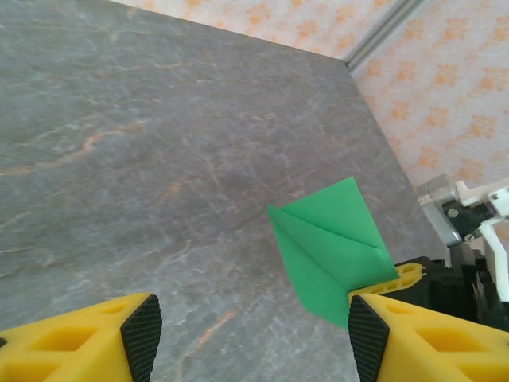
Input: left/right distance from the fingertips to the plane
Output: Probably 0.067 m to the right.
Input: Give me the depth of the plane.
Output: Depth: 0.262 m.
